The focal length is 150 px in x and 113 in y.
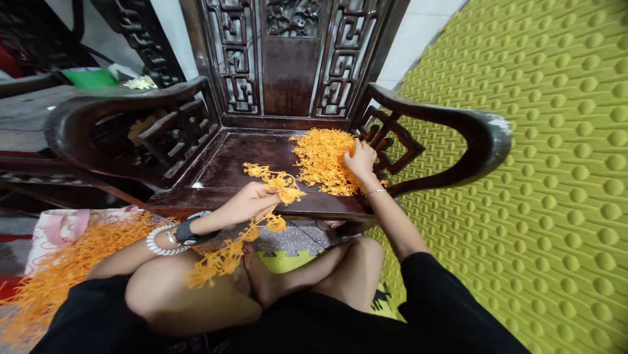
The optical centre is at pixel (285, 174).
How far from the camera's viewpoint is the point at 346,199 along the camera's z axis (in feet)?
1.303

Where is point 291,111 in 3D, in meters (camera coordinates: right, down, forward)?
(0.024, -0.323, 0.599)

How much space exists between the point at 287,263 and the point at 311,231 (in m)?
0.175

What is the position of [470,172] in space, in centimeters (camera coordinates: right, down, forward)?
(28.0, -0.4, 23.4)

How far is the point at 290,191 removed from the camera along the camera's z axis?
0.695 ft

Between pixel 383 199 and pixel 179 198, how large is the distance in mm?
468

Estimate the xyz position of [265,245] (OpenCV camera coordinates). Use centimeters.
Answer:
(-7.8, 36.3, 59.9)

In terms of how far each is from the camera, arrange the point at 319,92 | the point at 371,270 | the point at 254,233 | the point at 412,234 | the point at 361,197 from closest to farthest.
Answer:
the point at 254,233 < the point at 412,234 < the point at 361,197 < the point at 371,270 < the point at 319,92

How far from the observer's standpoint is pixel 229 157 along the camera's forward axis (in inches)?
20.64

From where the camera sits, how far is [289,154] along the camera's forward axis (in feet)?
1.772

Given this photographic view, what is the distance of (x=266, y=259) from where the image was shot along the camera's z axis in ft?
1.799

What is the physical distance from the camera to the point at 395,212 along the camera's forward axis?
0.304m

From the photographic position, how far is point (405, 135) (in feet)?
1.177

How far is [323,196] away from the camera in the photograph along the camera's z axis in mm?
398

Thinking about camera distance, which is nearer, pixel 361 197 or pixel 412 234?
pixel 412 234

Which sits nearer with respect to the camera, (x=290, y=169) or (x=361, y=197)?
(x=361, y=197)

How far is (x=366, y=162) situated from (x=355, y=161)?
26mm

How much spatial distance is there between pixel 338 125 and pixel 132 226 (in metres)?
0.948

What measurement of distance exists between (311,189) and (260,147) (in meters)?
0.285

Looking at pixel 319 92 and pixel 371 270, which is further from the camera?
pixel 319 92

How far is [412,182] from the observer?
34.1cm

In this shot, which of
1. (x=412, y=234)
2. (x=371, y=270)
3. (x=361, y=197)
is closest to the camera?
(x=412, y=234)

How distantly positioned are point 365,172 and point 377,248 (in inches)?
14.31
